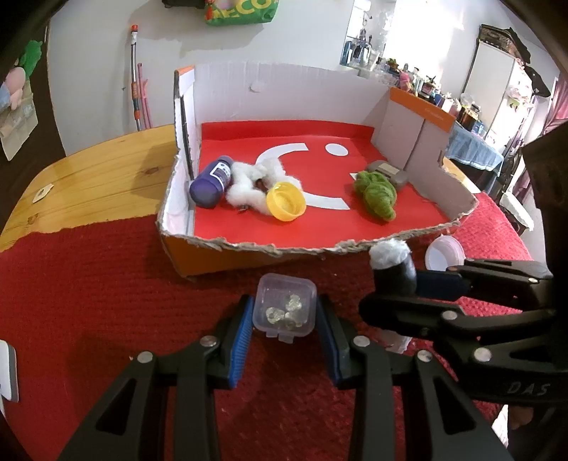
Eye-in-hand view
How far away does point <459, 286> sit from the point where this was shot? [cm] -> 9.7 cm.
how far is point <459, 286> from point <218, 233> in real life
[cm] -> 16.6 cm.
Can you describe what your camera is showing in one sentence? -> A black gripper holds a small clear plastic container over a red cloth, in front of an open cardboard box with a red inside that holds a few small objects.
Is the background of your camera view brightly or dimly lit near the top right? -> Brightly lit
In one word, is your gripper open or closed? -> Closed
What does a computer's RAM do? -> It temporarily stores the data and programs the computer is currently using.
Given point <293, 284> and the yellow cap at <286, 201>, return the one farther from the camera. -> The yellow cap at <286, 201>.
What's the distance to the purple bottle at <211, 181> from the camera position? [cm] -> 15.5 cm.
